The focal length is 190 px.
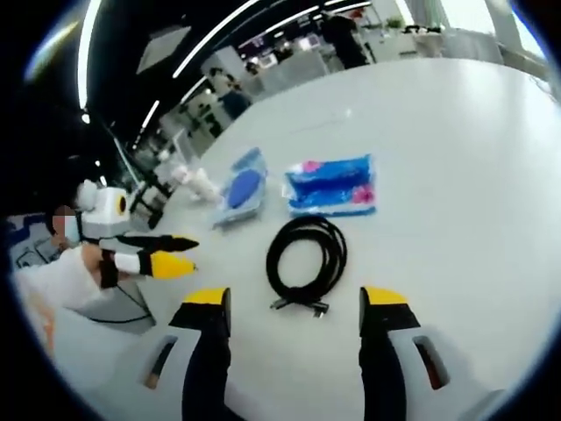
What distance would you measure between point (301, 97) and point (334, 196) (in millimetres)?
597

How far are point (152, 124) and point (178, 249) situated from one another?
17.198 feet

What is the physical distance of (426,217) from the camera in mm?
169

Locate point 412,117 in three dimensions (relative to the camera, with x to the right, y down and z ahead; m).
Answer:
(0.244, -0.173, 0.280)

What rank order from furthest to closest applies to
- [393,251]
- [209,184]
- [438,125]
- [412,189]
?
[209,184] > [438,125] > [412,189] > [393,251]

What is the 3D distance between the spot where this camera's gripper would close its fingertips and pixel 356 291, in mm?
74

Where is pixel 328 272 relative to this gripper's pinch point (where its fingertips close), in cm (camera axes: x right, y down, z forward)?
(2.9, 1.5, 5.4)

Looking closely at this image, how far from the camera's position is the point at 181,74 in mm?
3109

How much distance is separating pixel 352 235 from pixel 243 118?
938mm

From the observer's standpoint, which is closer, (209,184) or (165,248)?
(165,248)

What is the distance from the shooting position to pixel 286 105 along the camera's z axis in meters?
0.686

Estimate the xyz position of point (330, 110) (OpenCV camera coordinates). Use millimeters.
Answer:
(113, -262, 455)

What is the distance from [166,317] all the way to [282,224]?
0.311 metres

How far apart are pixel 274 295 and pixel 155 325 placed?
0.319 metres

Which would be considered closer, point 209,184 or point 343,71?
point 209,184

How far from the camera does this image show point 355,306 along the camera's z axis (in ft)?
0.506

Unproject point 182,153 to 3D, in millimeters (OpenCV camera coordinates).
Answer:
(-904, -432, 1336)

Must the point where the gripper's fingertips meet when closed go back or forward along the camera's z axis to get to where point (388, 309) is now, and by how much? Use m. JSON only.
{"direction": "back", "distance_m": 0.060}

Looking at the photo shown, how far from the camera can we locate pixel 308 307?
0.176 metres

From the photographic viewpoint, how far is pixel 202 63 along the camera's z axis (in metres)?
3.047

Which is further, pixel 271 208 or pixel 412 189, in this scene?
pixel 271 208

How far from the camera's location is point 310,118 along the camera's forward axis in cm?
47.4

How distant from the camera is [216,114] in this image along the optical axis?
12.273ft

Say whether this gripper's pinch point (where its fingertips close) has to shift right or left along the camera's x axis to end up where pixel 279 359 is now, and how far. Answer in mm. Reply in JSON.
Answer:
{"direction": "left", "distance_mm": 23}

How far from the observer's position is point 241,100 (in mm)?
2944

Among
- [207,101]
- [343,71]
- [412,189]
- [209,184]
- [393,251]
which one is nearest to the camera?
[393,251]

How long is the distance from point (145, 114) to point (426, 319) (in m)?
5.587
